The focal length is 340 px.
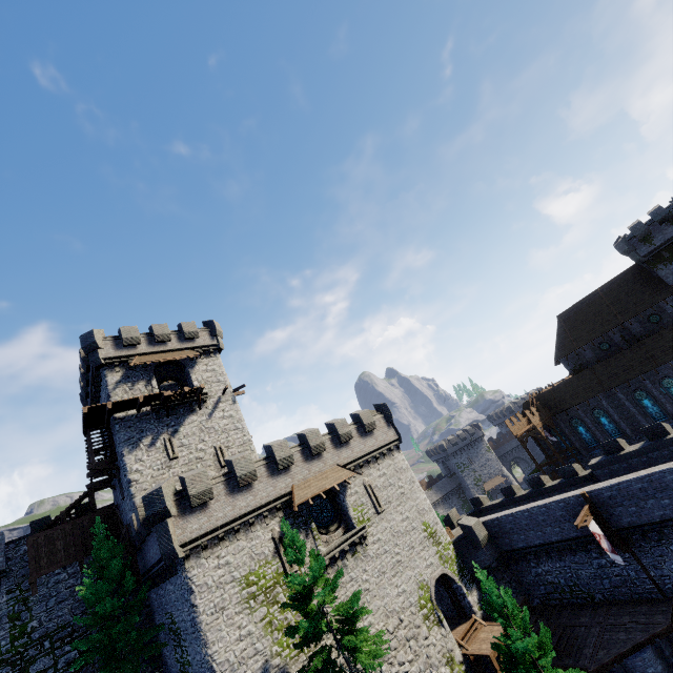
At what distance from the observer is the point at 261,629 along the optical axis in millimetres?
18656

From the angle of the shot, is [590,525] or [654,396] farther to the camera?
[654,396]

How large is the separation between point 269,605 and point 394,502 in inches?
478

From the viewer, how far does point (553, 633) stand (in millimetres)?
23500

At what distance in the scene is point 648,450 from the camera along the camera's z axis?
77.5 feet

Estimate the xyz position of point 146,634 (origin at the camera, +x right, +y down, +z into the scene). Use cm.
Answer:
(-1200, 1884, 2127)

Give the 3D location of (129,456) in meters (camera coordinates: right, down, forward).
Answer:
(-15.32, 8.93, 24.95)

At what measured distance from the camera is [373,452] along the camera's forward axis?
29266mm

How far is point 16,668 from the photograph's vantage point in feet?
71.4

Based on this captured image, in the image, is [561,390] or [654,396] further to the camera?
[561,390]

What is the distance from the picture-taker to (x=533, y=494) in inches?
1180

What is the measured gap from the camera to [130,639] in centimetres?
2055

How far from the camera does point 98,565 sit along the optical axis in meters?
22.4

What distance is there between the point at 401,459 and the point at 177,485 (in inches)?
737

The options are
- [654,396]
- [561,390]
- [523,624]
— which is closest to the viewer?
[523,624]

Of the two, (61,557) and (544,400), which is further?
(544,400)

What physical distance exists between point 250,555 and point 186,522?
4.43m

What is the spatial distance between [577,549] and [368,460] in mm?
16333

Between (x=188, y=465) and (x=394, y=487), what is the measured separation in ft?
55.7

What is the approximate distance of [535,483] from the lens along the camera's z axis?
2998 cm

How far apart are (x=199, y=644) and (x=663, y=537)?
91.6ft

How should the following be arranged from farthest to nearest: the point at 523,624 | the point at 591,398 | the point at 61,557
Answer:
the point at 591,398
the point at 61,557
the point at 523,624

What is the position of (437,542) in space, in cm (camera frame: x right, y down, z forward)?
(832, 1686, 2759)
